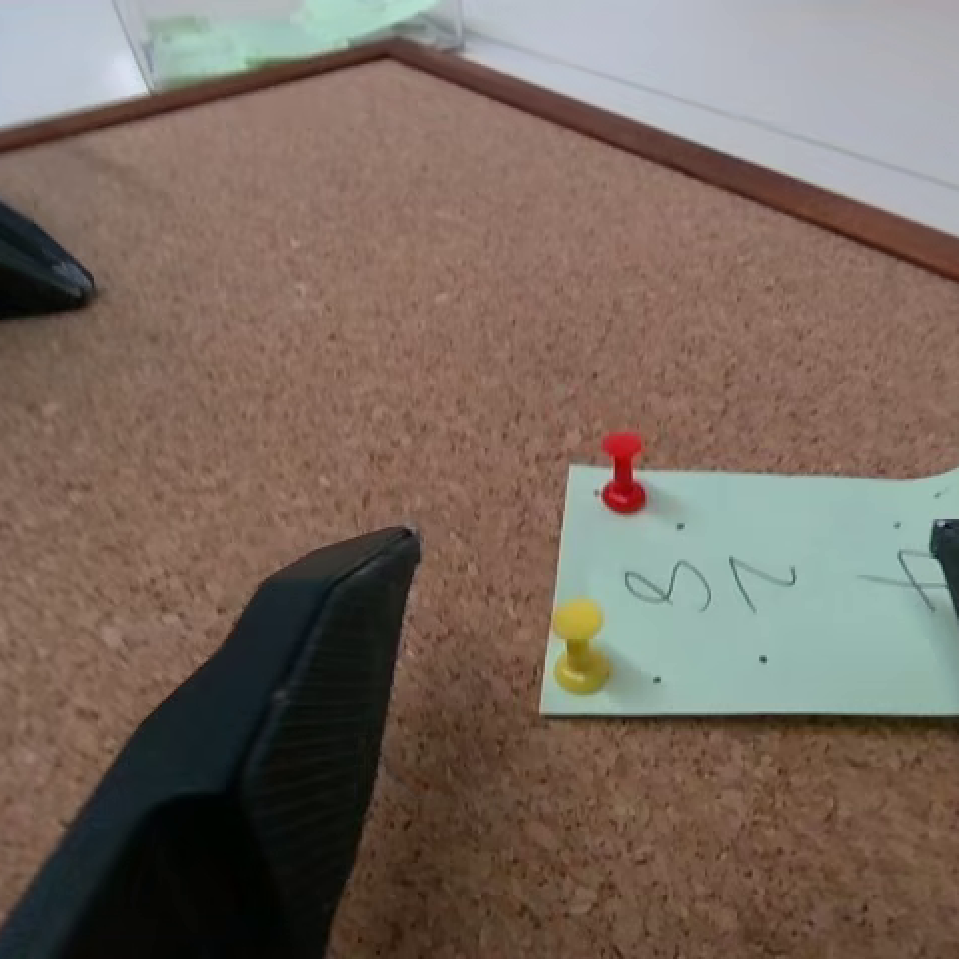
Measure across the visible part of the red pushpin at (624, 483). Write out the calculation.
True span ~ 1.4 cm
Edge pixels: (624, 432), (624, 514)
Apparent span = 514 - 432 = 82 px
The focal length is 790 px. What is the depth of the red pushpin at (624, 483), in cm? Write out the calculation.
Depth = focal length * true span / apparent span = 790 * 1.4 / 82 = 13.5 cm
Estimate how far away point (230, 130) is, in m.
0.266
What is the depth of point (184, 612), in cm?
11.8
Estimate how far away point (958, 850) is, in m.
0.093
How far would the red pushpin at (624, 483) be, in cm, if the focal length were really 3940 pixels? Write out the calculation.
Depth = focal length * true span / apparent span = 3940 * 1.4 / 82 = 67.3 cm
